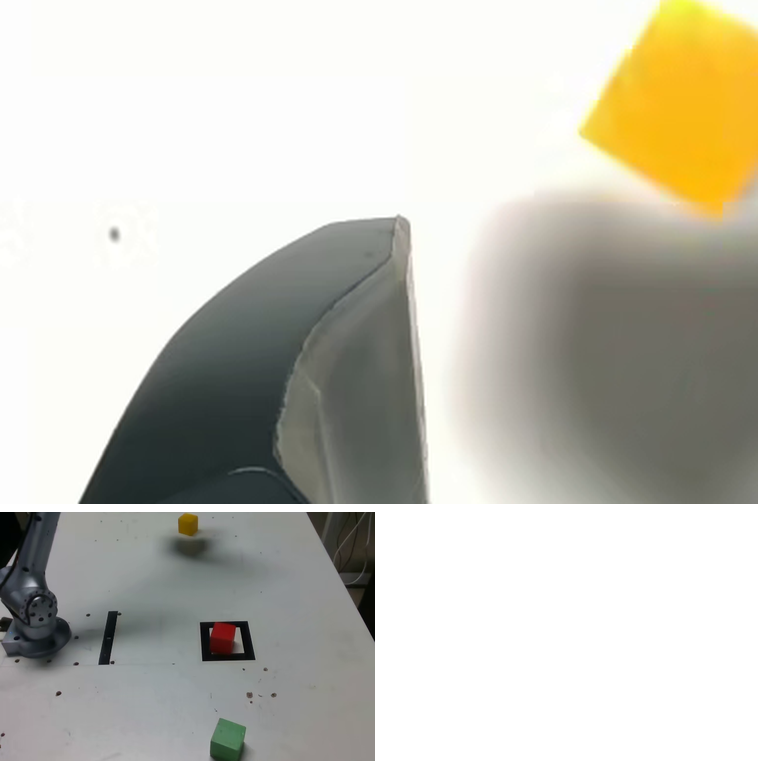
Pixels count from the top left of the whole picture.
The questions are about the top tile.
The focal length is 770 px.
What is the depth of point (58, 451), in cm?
31.2
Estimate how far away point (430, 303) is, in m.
0.25
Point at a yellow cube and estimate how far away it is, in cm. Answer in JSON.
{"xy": [699, 102], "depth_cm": 17.6}
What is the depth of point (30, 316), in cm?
29.6
